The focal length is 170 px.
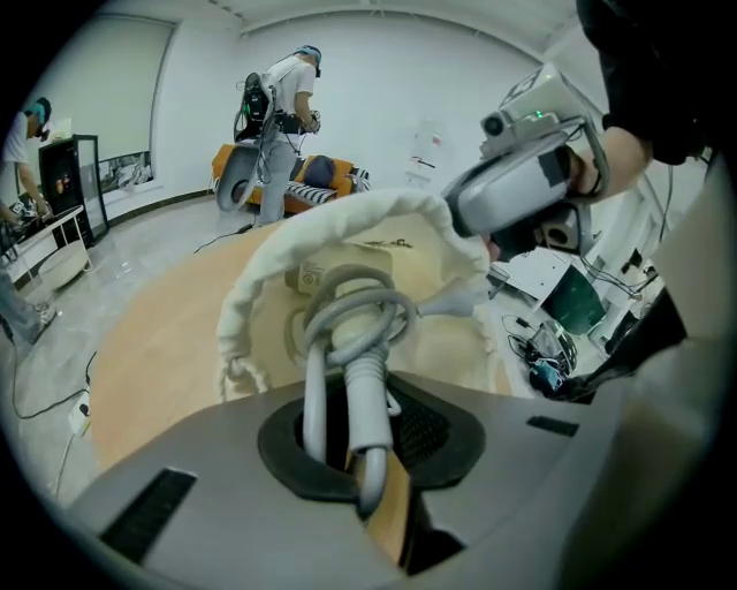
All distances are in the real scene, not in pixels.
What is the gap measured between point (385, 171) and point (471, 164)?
839mm

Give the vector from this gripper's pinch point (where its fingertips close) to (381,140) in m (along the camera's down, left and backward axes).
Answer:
(-1.564, -0.132, -1.301)

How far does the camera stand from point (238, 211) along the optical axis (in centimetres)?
156.3

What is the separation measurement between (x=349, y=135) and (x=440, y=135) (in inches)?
35.82

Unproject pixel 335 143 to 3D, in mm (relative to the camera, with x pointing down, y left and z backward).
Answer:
(-1574, 341, -1508)

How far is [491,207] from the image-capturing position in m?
0.07

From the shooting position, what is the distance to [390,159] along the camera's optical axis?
4.938 feet

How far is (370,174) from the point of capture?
1638 millimetres

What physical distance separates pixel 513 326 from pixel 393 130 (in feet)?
6.91

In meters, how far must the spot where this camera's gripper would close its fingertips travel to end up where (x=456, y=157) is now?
1.81

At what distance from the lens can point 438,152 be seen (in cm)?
121.5

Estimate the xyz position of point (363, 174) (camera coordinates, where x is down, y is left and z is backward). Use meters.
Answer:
(-1.231, 0.046, -1.635)

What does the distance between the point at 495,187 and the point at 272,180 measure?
136.2cm

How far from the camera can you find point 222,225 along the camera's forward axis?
1228 mm

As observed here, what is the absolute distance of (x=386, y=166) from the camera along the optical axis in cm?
155.4

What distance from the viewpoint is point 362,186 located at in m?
1.32

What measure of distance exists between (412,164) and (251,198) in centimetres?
153.3

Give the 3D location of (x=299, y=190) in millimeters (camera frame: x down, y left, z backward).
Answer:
(-838, 564, -1280)

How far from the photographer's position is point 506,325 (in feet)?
3.86

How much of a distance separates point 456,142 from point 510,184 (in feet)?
5.89
